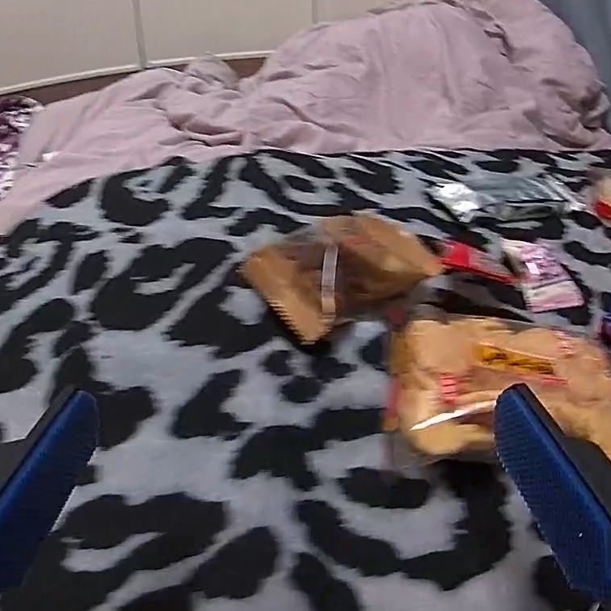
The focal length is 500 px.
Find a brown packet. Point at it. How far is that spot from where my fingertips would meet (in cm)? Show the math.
Where the fingertips would meet: pixel (291, 381), depth: about 13.1 cm
Brown packet: pixel (343, 264), depth: about 20.8 cm
Ahead = object depth - fingertip depth = 20.8 - 13.1 = 7.7 cm
Right of the fingertips: about 2.2 cm
Down from the fingertips: about -3.0 cm
Total distance = sqrt(ahead^2 + right^2 + down^2) = sqrt(7.7^2 + 2.2^2 + (-3.0)^2) = 8.6 cm
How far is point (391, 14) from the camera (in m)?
0.864
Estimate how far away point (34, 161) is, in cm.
89.8
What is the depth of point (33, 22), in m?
1.054
